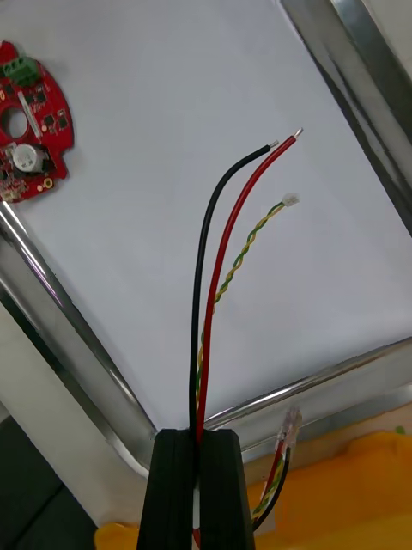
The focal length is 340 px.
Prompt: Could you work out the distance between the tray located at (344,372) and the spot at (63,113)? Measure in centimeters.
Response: That's roughly 23.8 cm.

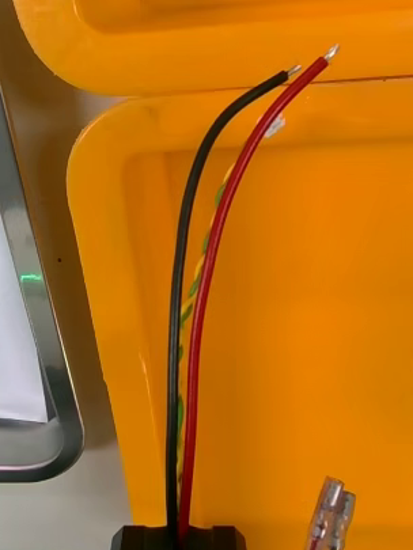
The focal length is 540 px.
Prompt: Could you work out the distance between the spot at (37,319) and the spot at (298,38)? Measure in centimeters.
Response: That's roughly 14.8 cm.

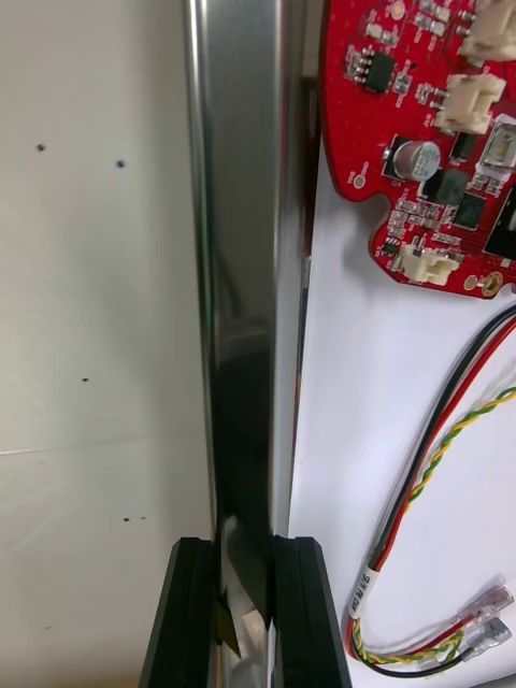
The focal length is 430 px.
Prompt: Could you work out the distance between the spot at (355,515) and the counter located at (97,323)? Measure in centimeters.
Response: That's roughly 12.0 cm.

